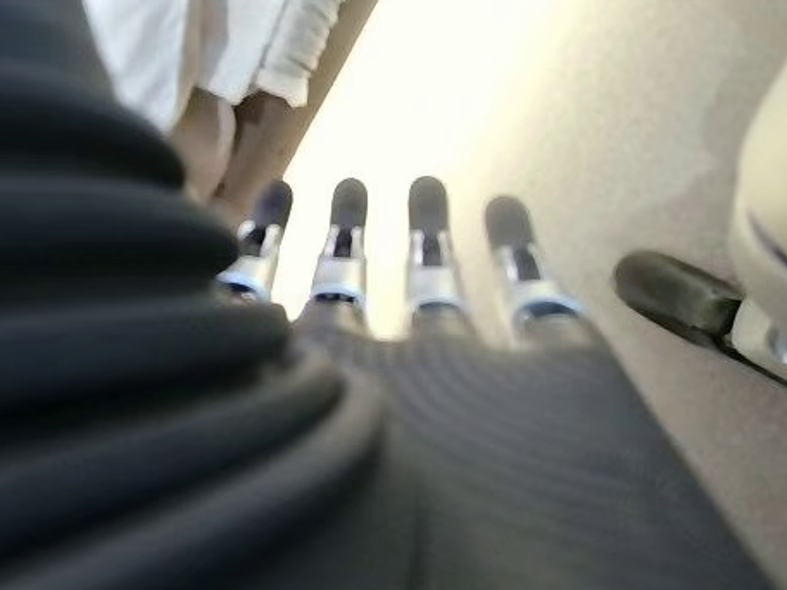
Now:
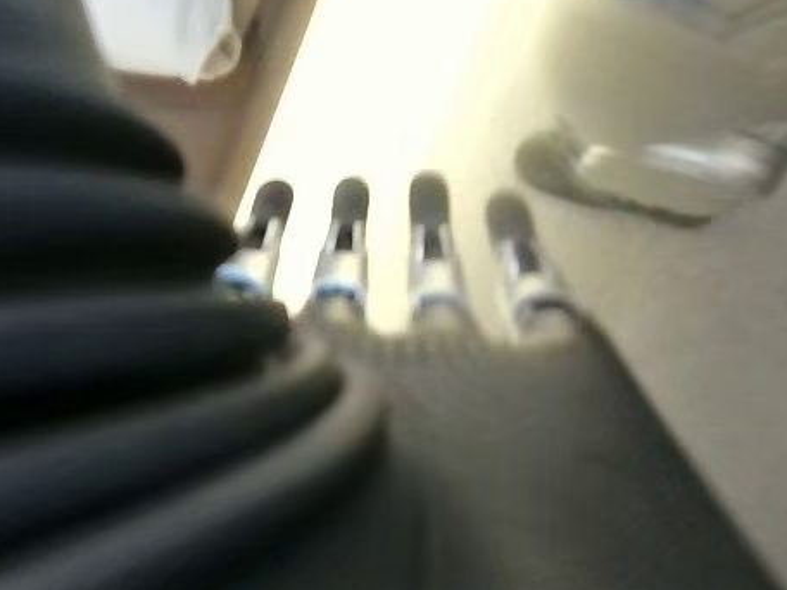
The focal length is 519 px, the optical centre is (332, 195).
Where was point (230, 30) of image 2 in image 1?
hidden
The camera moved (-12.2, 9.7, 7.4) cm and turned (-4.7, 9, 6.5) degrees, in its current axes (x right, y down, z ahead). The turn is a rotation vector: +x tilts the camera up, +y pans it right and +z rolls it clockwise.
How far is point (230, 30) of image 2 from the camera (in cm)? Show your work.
In image 1: hidden, so can't triangulate
Depth by eye ≈ 33.6 cm
